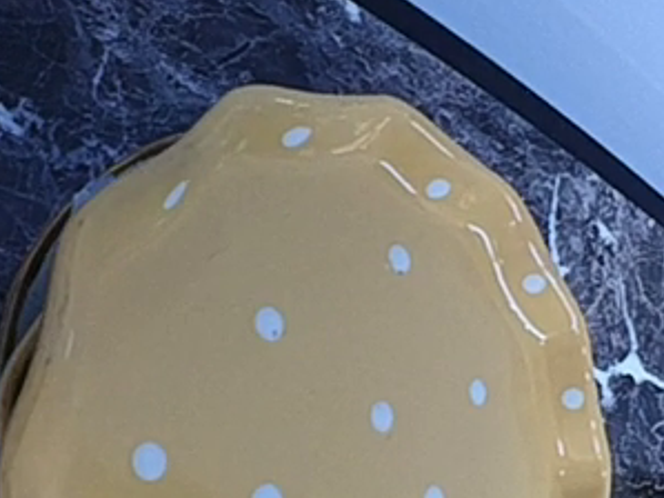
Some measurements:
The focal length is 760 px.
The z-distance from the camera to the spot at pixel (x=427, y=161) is 210 mm.
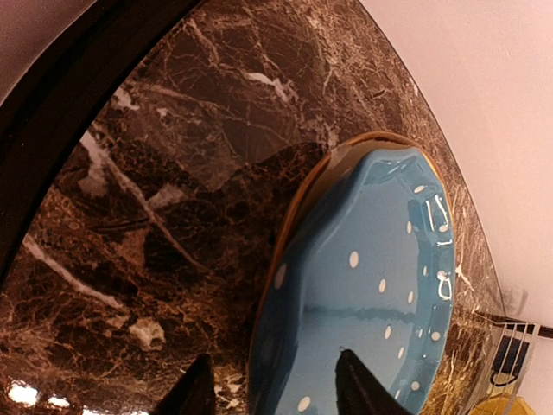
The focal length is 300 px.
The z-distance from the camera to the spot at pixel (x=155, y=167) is 107 mm.
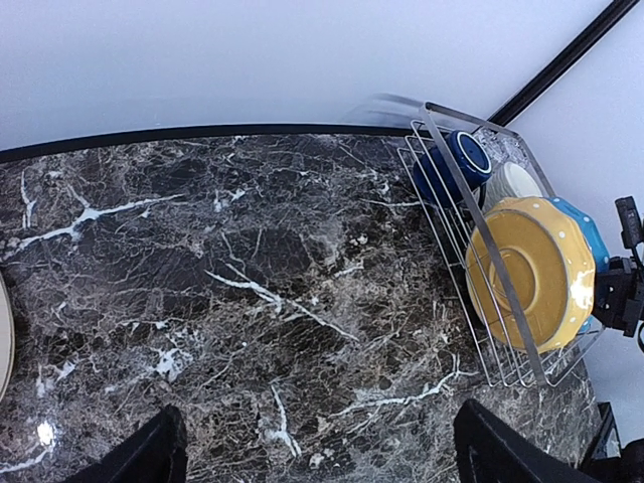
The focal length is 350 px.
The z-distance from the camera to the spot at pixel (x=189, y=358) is 275 mm.
